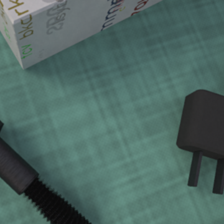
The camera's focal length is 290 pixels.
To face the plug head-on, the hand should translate 51 millimeters right and 25 millimeters up.
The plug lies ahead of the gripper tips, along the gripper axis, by 24 millimeters.
